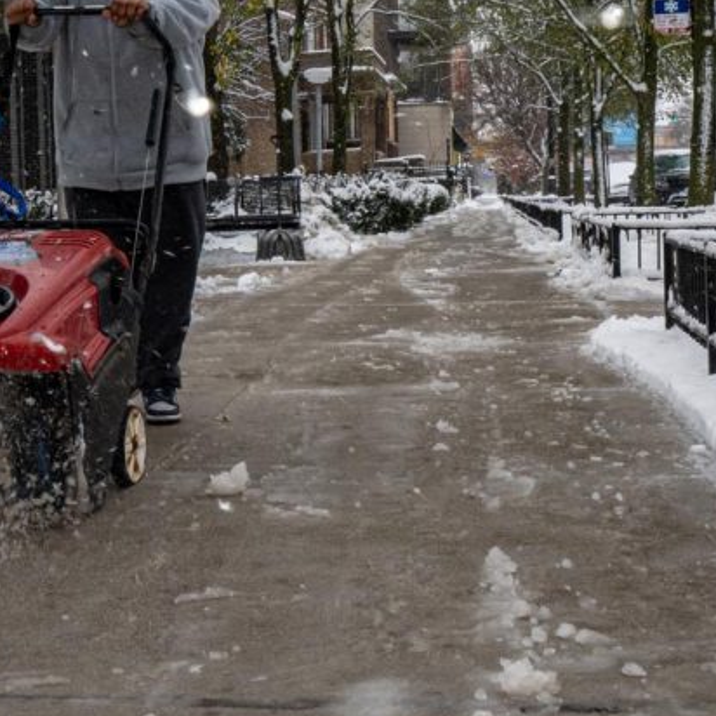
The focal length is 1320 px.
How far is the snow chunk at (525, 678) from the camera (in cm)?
302.0
